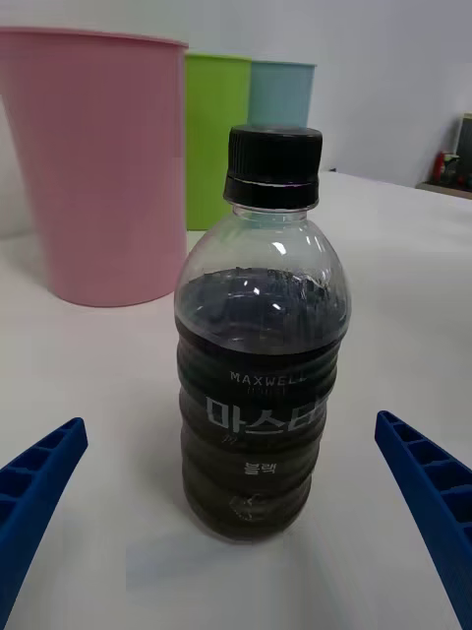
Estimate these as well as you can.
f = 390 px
Question: Planning a pinch grasp: is the bottle narrower than the 9 centimetres finger gap?
Options: Yes | No
Answer: Yes

